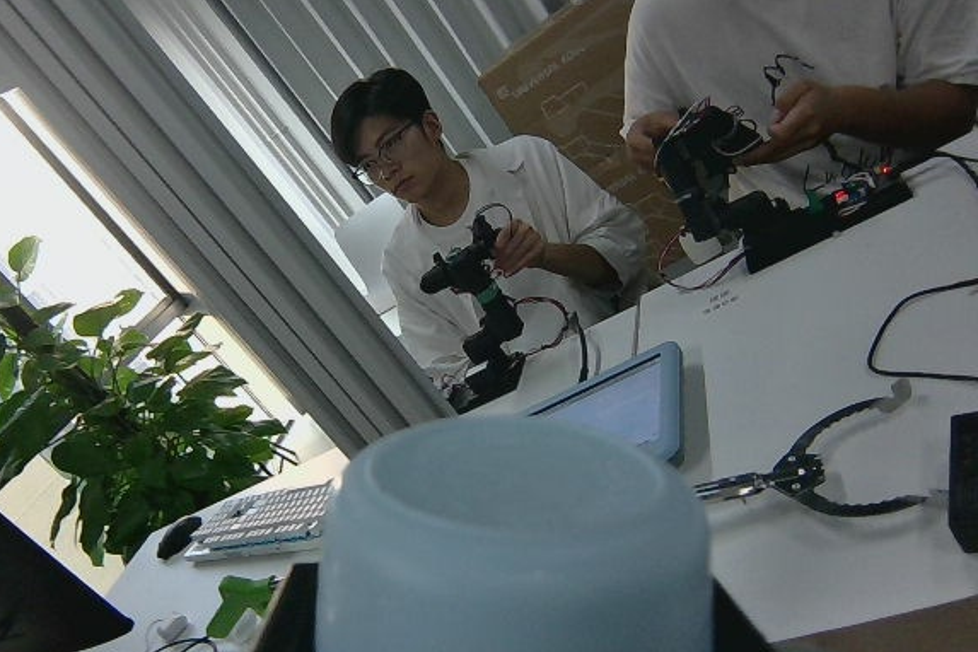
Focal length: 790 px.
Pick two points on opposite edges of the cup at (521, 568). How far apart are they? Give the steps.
Real span: about 5.6 cm
Opposite edges: (320, 568), (707, 568)
Apparent span = 707 - 320 = 387 px
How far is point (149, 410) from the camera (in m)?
2.960
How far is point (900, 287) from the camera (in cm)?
80.0
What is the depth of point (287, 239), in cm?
39.8
